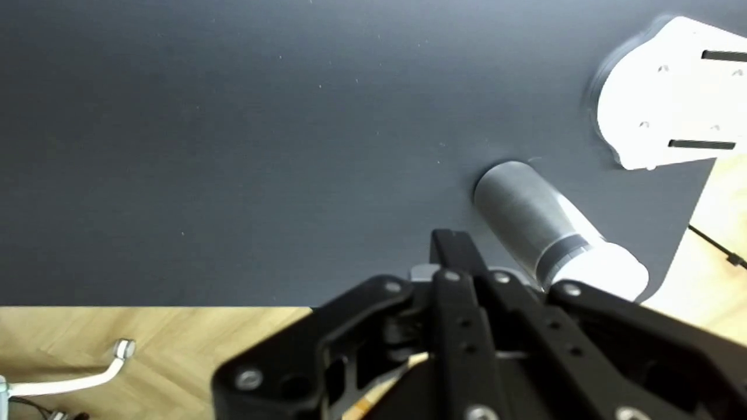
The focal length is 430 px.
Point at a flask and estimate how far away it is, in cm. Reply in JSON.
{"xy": [519, 205], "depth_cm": 48.8}
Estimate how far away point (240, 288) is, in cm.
63.4
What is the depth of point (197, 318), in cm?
156.5
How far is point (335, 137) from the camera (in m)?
0.55
